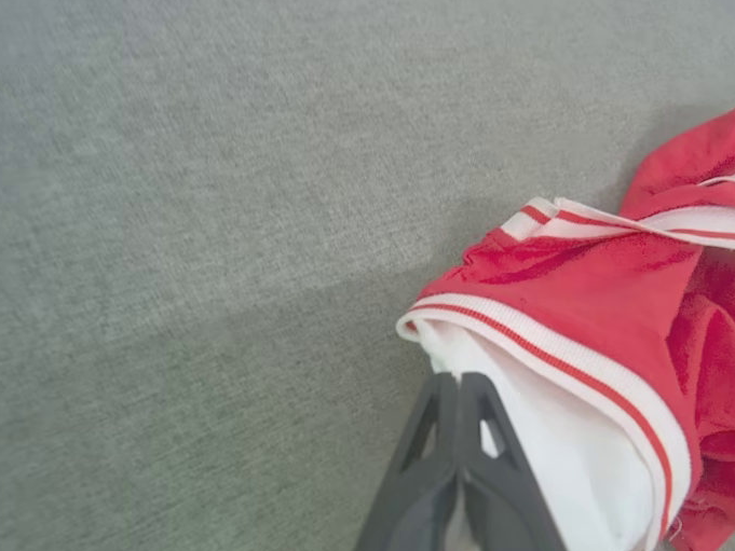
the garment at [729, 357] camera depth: 19.2 centimeters
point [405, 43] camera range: 24.7 centimeters
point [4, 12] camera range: 19.4 centimeters
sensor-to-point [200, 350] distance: 18.1 centimeters
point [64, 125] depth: 19.2 centimeters
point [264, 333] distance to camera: 18.9 centimeters
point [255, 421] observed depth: 17.8 centimeters
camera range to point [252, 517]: 16.9 centimeters
